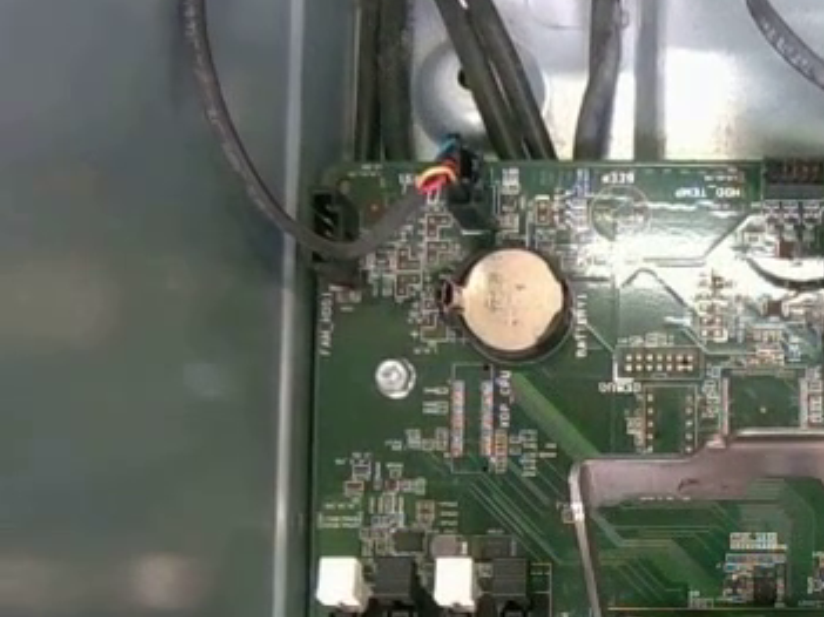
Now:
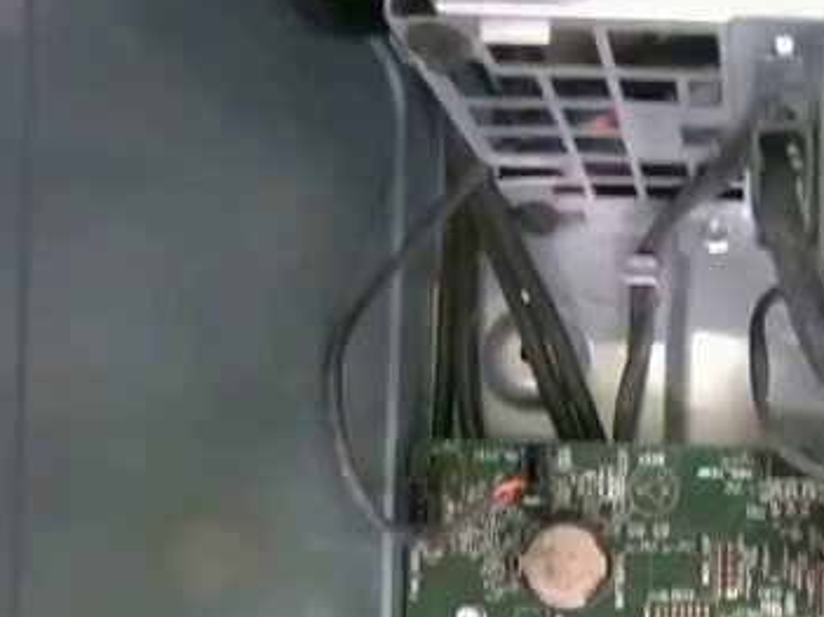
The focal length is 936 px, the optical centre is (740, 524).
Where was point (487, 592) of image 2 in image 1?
[415, 344]
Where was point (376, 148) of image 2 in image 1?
out of view
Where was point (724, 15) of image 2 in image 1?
out of view
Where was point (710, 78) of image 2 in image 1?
out of view
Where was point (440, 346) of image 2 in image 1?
[362, 72]
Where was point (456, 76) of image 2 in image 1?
out of view
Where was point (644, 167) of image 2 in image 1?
out of view
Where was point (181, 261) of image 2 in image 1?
out of view
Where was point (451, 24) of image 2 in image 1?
out of view
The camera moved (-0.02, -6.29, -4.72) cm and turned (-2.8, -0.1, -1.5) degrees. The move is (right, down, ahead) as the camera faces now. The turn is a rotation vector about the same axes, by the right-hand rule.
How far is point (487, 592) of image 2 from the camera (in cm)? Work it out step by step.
Match in image 1: (415, 344)
Lens distortion: small
Without the rotation = (415, 344) rotated by (2.8, 0.1, 1.5) degrees = (419, 288)
Disparity in y = 288 - 592 = -304 px
Pixels from centre = 288 - 524 = -236 px
Depth = (focal length * move down - pixels from centre * move ahead) / disparity = (936 * (-6.29) - (-236) * (-4.72)) / (-304) = (-5887.44 - 1113.92) / (-304) = -7001.36 / (-304) = 23.0 cm
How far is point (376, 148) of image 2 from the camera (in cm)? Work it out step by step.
Match in image 1: out of view, so can't triangulate
Depth ≈ 20.9 cm
